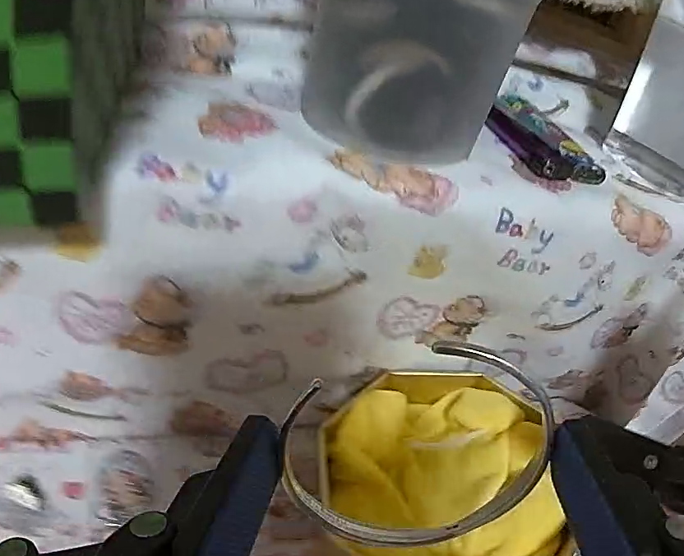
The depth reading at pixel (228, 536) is 81 millimetres.
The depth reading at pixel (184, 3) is 206 millimetres.
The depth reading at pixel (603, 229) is 205 millimetres.
